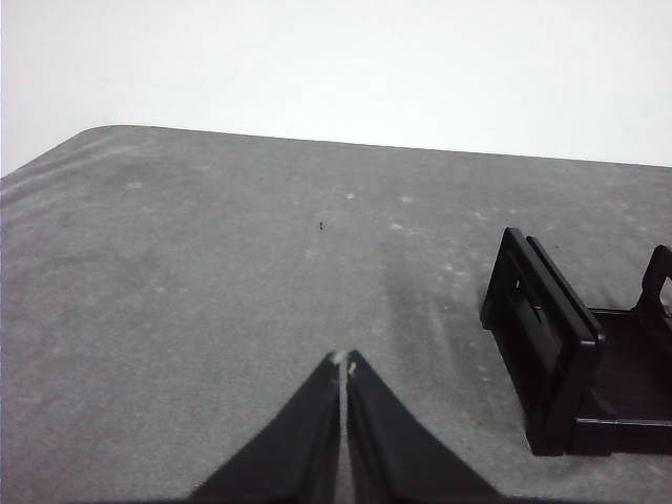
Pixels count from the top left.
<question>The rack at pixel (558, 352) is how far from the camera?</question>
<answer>roughly 25.5 centimetres</answer>
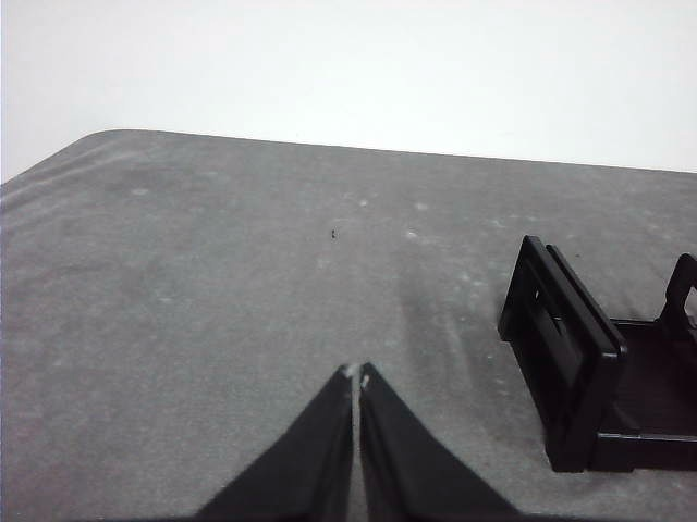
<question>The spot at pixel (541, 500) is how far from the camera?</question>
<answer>roughly 24.6 centimetres</answer>
